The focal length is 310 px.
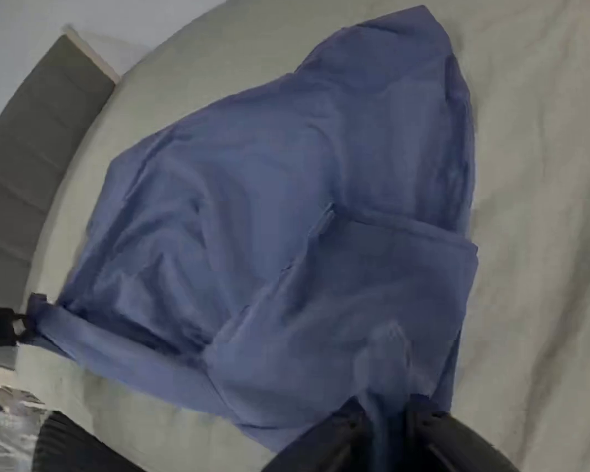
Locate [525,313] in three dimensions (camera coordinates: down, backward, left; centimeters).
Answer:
(4.6, -15.1, -13.9)

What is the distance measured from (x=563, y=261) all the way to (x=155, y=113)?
695mm

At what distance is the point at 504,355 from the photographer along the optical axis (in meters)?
0.148

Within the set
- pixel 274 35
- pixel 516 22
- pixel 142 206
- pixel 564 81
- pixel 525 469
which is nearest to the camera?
pixel 525 469

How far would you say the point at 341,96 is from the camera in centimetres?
28.6

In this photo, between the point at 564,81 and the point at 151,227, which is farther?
the point at 151,227

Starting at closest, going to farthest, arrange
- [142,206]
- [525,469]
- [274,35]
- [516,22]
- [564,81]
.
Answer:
1. [525,469]
2. [564,81]
3. [516,22]
4. [142,206]
5. [274,35]

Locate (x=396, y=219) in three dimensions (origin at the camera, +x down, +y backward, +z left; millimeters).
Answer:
(-12, -206, -69)

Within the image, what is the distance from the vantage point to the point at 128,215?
417mm

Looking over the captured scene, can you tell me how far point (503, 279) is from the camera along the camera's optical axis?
0.167m

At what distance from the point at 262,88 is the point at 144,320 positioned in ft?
0.954

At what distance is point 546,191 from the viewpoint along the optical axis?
0.570ft

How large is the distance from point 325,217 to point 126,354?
0.732ft

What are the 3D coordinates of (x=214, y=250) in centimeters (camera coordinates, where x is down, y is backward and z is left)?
(1.2, -28.1, 7.3)

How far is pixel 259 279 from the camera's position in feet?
0.815

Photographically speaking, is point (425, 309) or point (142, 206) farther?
point (142, 206)

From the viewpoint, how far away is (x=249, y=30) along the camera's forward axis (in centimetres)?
57.3

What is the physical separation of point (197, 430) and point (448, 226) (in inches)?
10.58

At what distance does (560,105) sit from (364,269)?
0.233 m

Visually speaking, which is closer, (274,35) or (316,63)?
(316,63)

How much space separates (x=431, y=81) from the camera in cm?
24.5

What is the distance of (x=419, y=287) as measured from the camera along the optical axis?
0.182 meters

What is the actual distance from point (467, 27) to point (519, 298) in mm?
336
